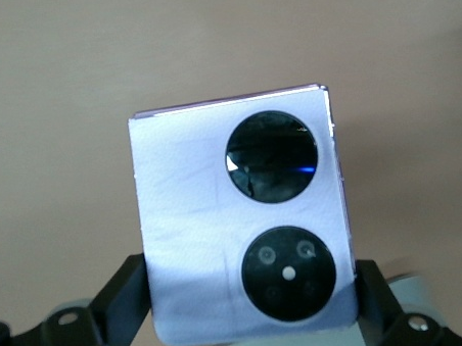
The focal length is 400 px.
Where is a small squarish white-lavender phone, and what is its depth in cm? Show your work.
Position in the image: (246, 234)
Endpoints: (227, 99), (259, 336)
Size in pixels = sqrt((259 - 227)**2 + (336 - 99)**2) = 239 px
True size ~ 8.5 cm
Distance = focal length * true size / size in pixels = 400 * 8.5 / 239 = 14.2 cm
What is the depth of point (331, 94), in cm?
40.2
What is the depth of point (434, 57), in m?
0.409
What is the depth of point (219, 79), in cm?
39.0
